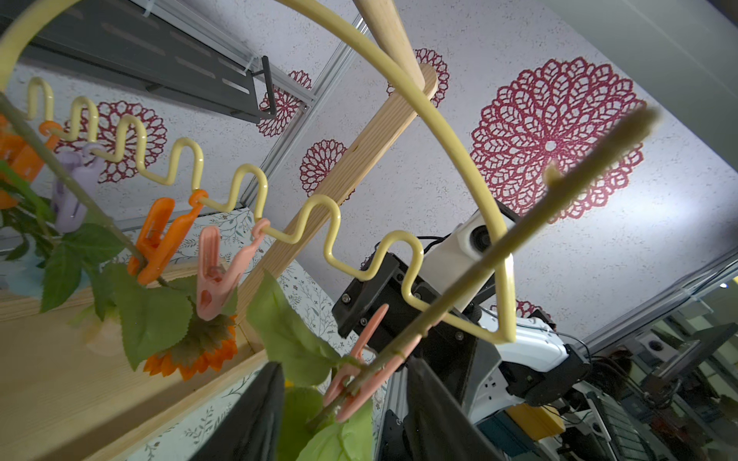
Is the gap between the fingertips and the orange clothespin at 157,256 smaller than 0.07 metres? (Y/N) N
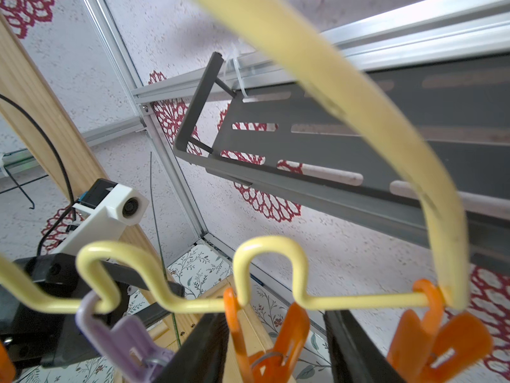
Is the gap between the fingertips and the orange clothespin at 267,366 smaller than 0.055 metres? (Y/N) Y
